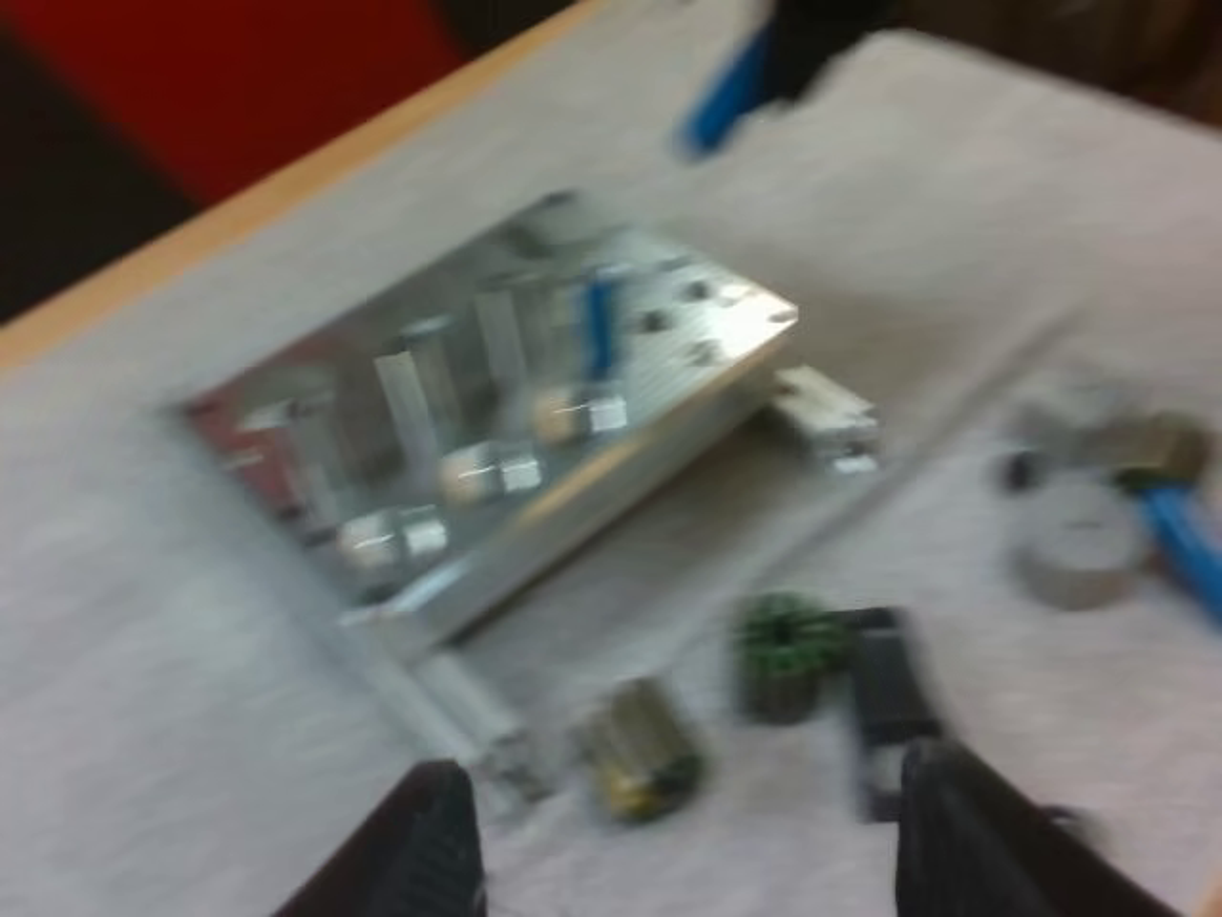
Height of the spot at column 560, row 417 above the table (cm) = 5
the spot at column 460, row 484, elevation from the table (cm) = 5
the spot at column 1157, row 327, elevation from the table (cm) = 0
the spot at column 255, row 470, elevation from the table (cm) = 5
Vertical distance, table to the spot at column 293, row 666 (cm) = 0
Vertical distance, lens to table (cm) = 41
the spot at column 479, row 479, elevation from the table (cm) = 5
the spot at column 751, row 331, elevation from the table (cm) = 6
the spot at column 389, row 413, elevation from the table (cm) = 5
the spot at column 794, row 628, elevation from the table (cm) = 4
